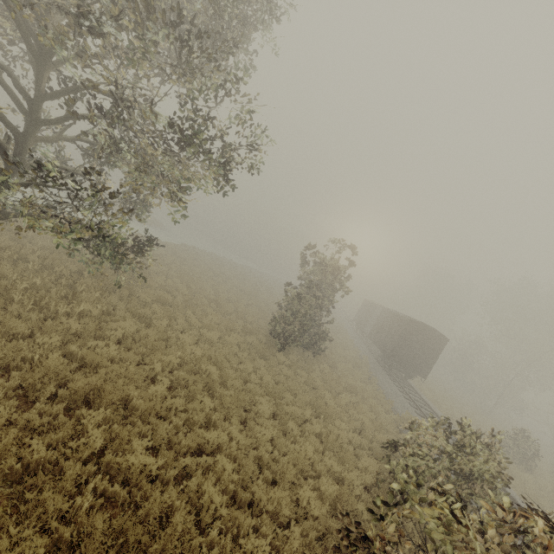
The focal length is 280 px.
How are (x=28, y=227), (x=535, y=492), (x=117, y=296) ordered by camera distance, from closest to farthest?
(x=28, y=227), (x=117, y=296), (x=535, y=492)

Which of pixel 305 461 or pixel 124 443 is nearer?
pixel 124 443

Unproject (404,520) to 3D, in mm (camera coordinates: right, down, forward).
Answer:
(3511, 6701, 7617)

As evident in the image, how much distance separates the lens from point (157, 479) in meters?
5.43

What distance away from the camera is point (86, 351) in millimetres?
6973

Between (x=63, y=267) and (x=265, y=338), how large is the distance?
9813 millimetres

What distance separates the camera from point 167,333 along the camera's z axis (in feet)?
35.1

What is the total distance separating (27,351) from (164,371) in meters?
3.29

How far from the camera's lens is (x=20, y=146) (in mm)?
8055

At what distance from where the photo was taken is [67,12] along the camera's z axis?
5.32 metres

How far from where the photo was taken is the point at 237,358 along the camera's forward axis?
12.0 m

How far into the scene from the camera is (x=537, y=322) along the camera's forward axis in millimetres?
33375

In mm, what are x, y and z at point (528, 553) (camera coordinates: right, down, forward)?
(3972, 4368, 4375)

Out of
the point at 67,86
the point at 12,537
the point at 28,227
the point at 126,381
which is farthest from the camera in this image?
the point at 67,86

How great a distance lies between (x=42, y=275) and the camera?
9836 mm

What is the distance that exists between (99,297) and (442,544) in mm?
11671

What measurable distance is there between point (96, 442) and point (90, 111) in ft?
22.6

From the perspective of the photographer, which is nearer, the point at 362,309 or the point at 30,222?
the point at 30,222

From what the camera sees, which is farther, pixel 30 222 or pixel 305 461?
pixel 305 461

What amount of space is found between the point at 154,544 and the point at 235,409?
12.9 feet

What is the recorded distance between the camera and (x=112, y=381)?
6.54 metres
